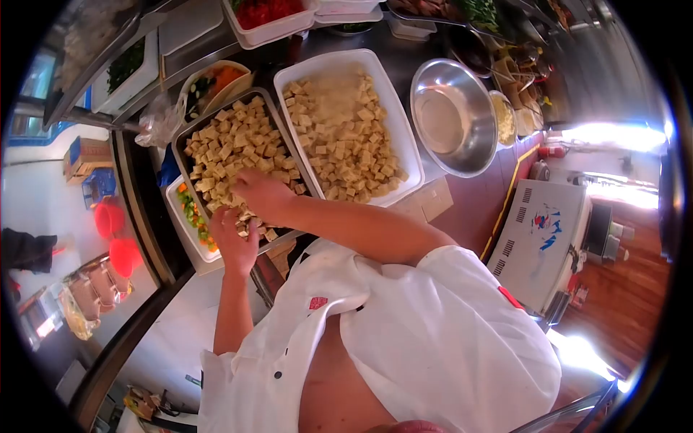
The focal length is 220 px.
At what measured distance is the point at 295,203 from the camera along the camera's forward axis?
375mm

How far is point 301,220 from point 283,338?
0.656 ft

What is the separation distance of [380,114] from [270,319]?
0.52m

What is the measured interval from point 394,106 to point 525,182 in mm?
2356

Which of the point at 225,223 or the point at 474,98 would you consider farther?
the point at 474,98

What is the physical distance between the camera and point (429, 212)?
65.81 inches

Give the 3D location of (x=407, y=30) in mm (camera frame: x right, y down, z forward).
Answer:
(243, -624, 570)

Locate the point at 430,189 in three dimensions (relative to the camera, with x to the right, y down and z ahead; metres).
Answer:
(0.720, -0.131, 1.639)

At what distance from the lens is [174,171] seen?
528 mm

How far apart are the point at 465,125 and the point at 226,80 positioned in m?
0.84

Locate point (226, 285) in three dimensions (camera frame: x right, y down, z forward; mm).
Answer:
(-243, 171, 412)

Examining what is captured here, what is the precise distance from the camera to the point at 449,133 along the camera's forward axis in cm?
75.8

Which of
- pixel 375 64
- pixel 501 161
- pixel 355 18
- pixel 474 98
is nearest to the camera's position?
pixel 355 18

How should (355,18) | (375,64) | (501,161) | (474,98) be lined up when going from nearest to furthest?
(355,18) → (375,64) → (474,98) → (501,161)

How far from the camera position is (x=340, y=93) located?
1.564ft

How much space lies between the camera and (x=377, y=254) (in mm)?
338

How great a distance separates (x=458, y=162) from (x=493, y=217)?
190.2cm

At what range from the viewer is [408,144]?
525 mm

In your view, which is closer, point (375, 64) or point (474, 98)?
point (375, 64)

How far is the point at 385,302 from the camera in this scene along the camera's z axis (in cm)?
24.0

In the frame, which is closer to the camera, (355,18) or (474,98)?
(355,18)

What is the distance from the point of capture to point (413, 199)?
64.26 inches

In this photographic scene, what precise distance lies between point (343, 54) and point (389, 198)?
37.7 cm
